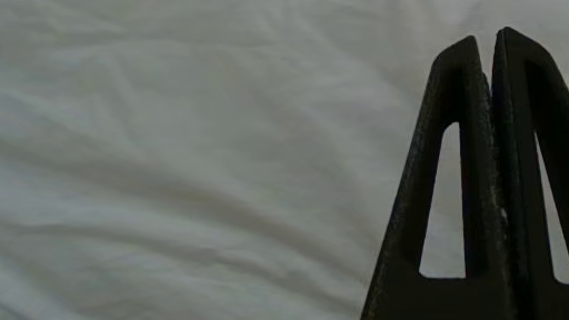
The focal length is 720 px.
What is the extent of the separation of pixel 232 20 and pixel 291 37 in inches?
1.71

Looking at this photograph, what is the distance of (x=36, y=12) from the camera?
0.548m

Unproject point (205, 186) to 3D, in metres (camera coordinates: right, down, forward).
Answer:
(-0.053, 0.017, 0.531)

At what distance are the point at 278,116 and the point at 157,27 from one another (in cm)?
10.7

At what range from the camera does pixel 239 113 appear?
1.671 ft

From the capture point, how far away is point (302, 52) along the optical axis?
486 millimetres

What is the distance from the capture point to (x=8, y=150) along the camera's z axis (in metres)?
0.580

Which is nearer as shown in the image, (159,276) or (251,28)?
(251,28)

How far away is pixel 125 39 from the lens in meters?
0.530

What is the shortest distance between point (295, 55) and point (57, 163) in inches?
7.91

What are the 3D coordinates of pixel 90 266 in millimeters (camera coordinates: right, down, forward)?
(-141, 77, 588)

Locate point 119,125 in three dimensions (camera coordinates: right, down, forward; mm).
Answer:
(-114, -27, 543)

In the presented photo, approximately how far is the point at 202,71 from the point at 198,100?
2.0 centimetres

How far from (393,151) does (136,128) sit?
0.185 m

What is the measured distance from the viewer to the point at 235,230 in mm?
540

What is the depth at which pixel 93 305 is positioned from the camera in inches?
23.70

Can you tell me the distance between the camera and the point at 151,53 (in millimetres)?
525

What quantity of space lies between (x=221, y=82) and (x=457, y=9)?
169mm

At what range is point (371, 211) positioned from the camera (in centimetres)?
49.3
